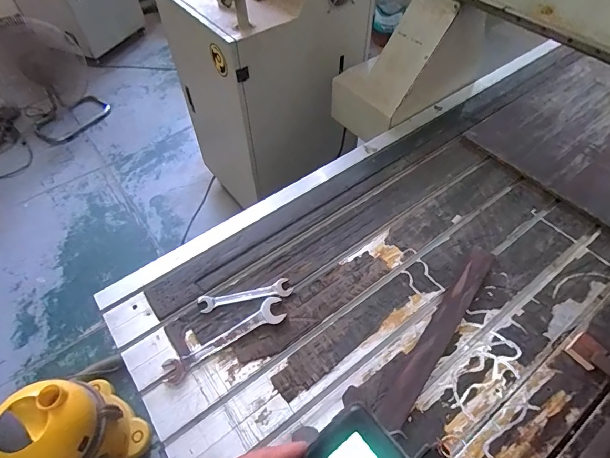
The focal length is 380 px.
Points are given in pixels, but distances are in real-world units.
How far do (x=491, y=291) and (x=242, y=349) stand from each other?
1.716ft

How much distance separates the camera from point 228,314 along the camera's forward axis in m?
0.777

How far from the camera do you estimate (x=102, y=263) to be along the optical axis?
69.50 inches

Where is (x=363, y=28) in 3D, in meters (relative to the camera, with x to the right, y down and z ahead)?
(0.203, -0.693, 1.321)

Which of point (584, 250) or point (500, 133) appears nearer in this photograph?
point (584, 250)

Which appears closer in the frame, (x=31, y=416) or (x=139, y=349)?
(x=139, y=349)

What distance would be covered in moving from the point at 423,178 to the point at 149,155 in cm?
177.3

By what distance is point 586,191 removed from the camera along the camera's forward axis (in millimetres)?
946

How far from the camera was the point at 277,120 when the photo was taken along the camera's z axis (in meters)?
1.402

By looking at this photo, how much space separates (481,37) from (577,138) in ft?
1.315

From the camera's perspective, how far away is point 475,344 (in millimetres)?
734

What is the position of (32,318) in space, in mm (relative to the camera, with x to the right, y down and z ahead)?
(-1141, 376, 1602)

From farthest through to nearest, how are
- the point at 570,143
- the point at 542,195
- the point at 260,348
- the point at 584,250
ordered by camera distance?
the point at 570,143 → the point at 542,195 → the point at 584,250 → the point at 260,348

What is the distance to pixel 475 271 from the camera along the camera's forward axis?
2.696 ft

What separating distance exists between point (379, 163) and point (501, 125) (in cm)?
38.8

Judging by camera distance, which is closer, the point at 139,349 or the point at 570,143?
the point at 139,349

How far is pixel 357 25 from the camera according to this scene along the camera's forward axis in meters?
1.297

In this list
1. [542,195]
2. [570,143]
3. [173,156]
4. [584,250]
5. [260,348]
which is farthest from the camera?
[173,156]

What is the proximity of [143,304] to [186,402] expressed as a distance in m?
0.229

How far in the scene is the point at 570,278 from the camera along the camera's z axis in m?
0.815

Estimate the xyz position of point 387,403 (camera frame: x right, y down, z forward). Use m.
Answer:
(0.145, 0.306, 0.672)

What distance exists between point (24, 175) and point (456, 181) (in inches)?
90.97

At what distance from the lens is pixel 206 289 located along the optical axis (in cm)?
81.5
